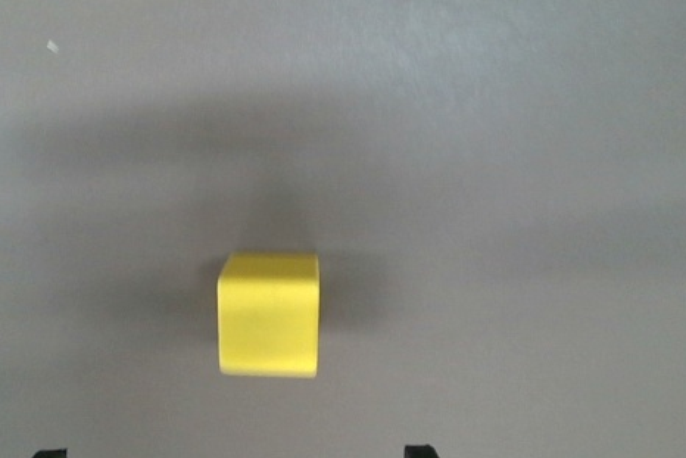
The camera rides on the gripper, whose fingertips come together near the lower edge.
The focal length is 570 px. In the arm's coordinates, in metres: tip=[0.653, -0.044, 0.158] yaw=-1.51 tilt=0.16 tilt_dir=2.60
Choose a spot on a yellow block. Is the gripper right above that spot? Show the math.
Yellow block: at (268, 292)
Spot straight below the gripper: (271, 312)
Offset right in the image ≈ -0.001 m
Offset up in the image ≈ 0.010 m
Image right, in the arm's axes = (cos(yaw), sin(yaw)) = (cos(-1.51), sin(-1.51)) = (0.061, -0.998)
Image up, in the arm's axes = (-sin(yaw), cos(yaw)) = (0.998, 0.061)
Move = offset right * image right + offset up * image up = -0.001 * (0.061, -0.998) + 0.010 * (0.998, 0.061) = (0.010, 0.002) m
Goal = tip + move = (0.653, -0.044) + (0.010, 0.002) = (0.663, -0.042) m
Distance to move = sqrt(0.010^2 + 0.002^2) = 0.010 m
Lined up (within 0.02 m)? 0.010 < 0.02, so yes
